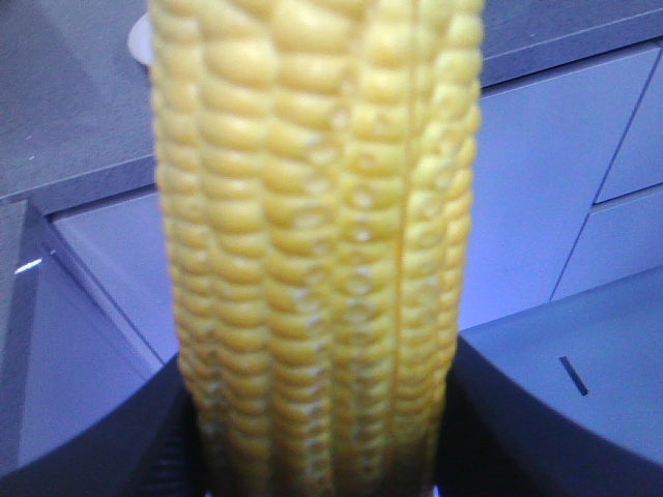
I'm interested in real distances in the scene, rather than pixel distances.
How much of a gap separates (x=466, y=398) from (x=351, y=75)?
54mm

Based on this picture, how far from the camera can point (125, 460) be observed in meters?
0.068

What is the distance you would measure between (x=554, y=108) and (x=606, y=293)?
2.850 ft

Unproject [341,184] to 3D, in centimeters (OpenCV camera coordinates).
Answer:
(0.3, -0.6, 6.9)

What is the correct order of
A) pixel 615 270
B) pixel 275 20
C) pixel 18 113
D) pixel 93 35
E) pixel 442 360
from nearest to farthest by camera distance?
1. pixel 275 20
2. pixel 442 360
3. pixel 18 113
4. pixel 93 35
5. pixel 615 270

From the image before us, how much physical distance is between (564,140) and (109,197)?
0.624m

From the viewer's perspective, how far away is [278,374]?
79 millimetres

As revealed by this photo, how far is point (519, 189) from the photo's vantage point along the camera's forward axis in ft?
2.647

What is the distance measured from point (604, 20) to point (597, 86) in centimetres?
8.8

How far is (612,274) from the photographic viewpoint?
4.051 feet

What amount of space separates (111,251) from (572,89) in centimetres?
61.5

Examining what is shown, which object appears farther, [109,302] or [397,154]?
[109,302]

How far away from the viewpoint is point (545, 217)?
893 mm

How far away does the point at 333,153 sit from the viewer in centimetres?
6.8

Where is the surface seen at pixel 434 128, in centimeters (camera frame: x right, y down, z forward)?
(1.6, -1.4, 7.1)

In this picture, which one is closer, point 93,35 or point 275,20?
point 275,20

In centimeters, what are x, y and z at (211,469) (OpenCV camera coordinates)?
(-1.9, 4.4, 9.2)

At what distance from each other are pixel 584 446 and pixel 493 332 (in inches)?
52.09

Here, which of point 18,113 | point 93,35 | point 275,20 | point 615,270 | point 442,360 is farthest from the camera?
point 615,270

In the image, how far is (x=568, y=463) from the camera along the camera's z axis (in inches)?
2.56

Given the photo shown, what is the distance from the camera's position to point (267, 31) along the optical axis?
0.063 meters

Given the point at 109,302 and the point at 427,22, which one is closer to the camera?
the point at 427,22

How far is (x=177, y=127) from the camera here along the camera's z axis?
7.1cm
